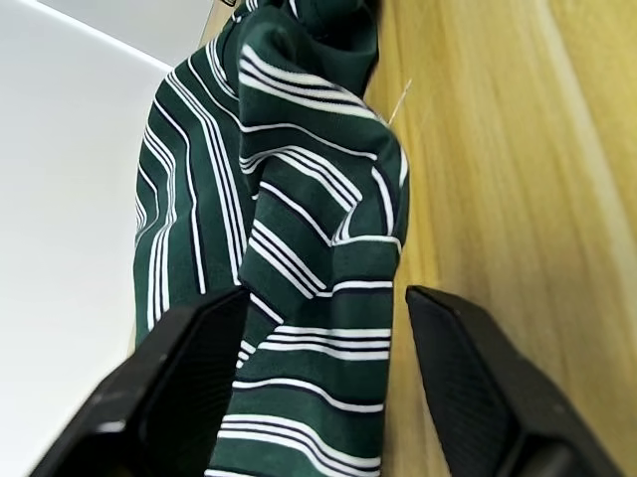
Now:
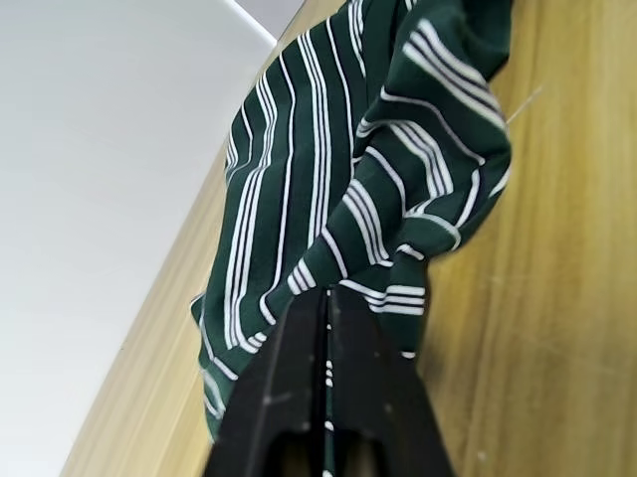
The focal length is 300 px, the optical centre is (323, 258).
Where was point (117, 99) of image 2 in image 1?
[19, 170]
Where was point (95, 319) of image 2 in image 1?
[58, 408]
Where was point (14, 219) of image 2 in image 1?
out of view
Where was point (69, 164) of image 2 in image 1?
out of view
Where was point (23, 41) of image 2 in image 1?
out of view
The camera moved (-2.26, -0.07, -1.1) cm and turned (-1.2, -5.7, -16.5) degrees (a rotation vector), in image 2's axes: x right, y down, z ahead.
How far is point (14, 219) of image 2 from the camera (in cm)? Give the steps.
Match in image 1: out of view, so can't triangulate
Estimated depth ≈ 51.3 cm
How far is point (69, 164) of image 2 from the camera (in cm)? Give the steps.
Match in image 1: out of view, so can't triangulate
Estimated depth ≈ 56.6 cm
